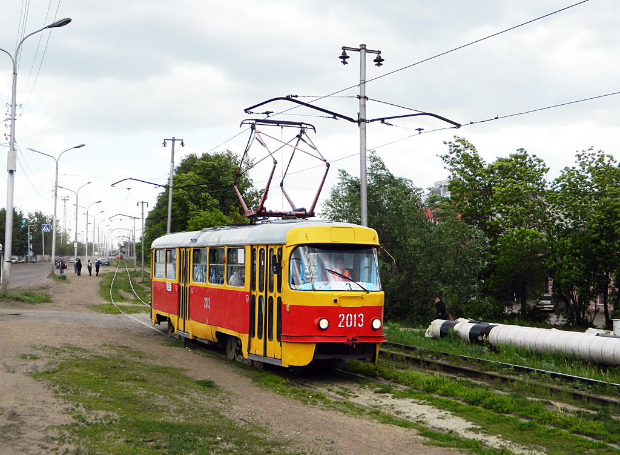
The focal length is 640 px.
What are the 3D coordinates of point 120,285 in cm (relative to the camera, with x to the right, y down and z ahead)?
(-1445, 442, 4847)

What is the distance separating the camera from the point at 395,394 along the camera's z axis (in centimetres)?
1127

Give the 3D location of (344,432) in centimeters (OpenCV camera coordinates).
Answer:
(44, 267, 827)

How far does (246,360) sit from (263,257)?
267cm

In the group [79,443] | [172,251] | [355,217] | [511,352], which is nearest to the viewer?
[79,443]

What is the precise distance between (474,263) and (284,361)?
17.3 m

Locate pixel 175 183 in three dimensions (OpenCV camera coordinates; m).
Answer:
(-13.00, -4.23, 61.72)

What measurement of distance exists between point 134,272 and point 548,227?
54.4m

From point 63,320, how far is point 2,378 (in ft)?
43.1

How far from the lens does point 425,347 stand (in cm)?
1614

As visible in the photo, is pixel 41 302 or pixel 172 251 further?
pixel 41 302

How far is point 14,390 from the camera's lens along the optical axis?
9.23 metres

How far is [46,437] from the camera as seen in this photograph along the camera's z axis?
703 cm

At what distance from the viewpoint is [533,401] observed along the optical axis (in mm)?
10312

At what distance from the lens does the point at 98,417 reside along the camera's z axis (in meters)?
8.00

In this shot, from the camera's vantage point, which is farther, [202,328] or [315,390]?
[202,328]

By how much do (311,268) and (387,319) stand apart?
1560 centimetres

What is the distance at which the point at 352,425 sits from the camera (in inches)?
347

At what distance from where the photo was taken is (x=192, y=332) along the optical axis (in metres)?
17.0

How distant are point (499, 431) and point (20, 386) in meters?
6.99

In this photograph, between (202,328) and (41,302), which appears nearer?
(202,328)

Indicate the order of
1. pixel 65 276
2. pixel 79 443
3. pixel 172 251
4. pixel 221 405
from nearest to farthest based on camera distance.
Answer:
pixel 79 443
pixel 221 405
pixel 172 251
pixel 65 276

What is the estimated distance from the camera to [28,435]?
7.04 metres
